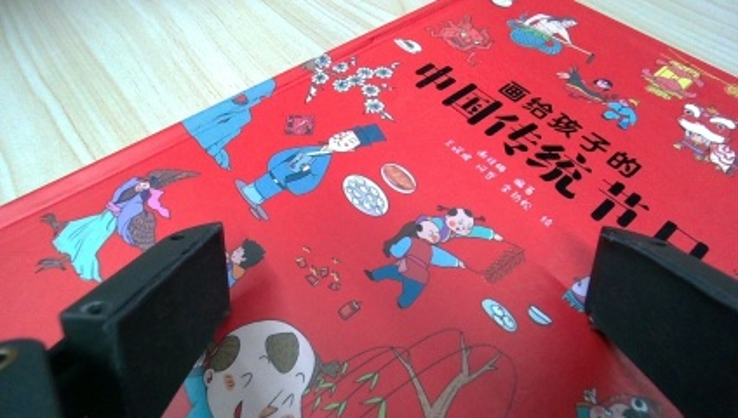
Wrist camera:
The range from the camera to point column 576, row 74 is 146mm.
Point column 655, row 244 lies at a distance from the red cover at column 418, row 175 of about 64mm.
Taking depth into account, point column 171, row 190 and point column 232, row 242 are 29mm apart.
